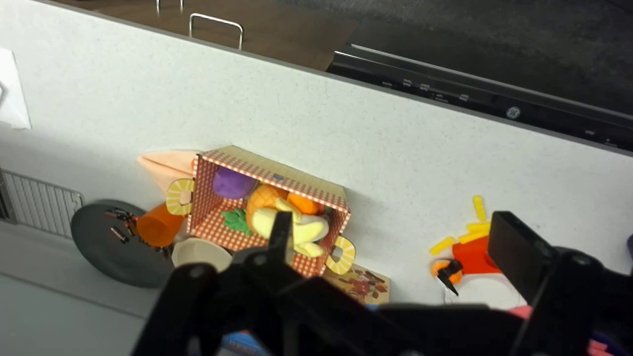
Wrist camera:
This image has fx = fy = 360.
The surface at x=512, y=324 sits 8.9 cm from the camera.
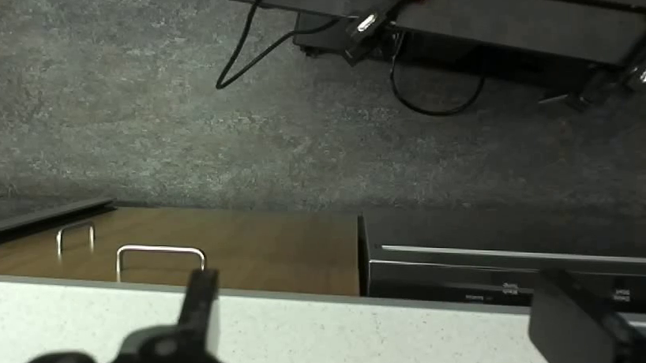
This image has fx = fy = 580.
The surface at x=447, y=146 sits 138.0 cm from the camera.
